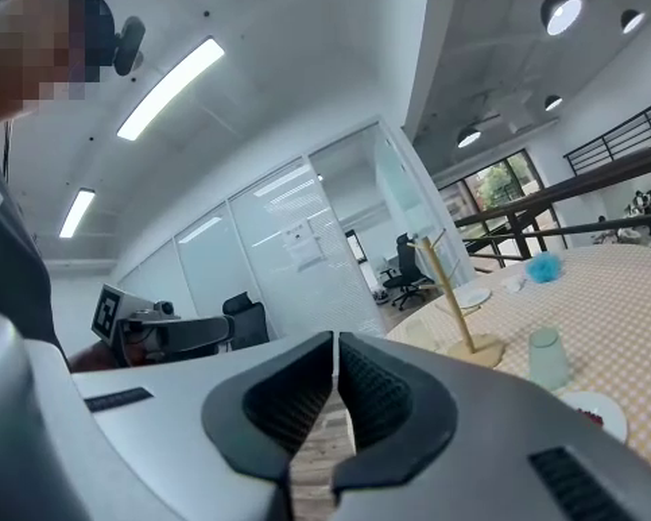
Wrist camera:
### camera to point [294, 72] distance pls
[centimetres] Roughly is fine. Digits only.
202

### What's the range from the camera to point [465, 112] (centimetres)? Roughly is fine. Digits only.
345

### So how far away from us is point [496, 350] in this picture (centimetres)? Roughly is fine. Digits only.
39

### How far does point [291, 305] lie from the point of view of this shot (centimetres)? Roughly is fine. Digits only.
225

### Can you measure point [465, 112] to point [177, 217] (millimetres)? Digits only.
6271

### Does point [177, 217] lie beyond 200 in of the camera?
nope

